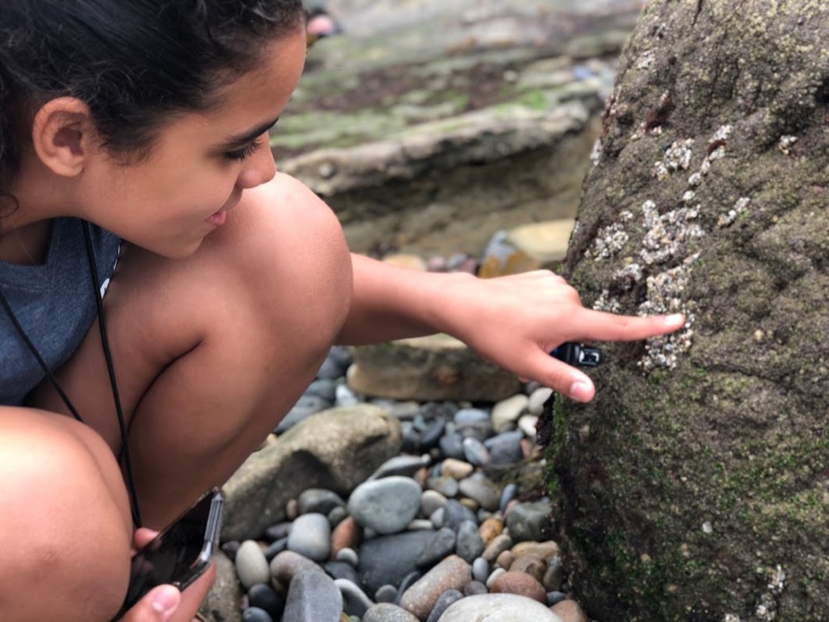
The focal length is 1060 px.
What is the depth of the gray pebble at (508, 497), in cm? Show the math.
Opposite edges: (514, 483), (500, 511)
Physical size ~ 7.3 cm
Size in the image = sqrt((514 - 500)**2 + (511 - 483)**2) = 31 px
Distance = focal length * physical size / size in the image = 1060 * 7.3 / 31 = 249.6 cm
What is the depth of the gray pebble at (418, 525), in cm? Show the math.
Opposite edges: (406, 528), (434, 526)
Physical size ~ 6.4 cm
Size in the image = sqrt((434 - 406)**2 + (528 - 526)**2) = 28 px
Distance = focal length * physical size / size in the image = 1060 * 6.4 / 28 = 242.3 cm
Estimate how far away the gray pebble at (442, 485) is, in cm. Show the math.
Opposite edges: (427, 479), (457, 493)
Physical size ~ 8.0 cm
Size in the image = sqrt((457 - 427)**2 + (493 - 479)**2) = 33 px
Distance = focal length * physical size / size in the image = 1060 * 8.0 / 33 = 257.0 cm
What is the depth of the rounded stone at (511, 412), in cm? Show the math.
Opposite edges: (491, 423), (527, 397)
Physical size ~ 12.3 cm
Size in the image = sqrt((527 - 491)**2 + (423 - 397)**2) = 44 px
Distance = focal length * physical size / size in the image = 1060 * 12.3 / 44 = 296.3 cm
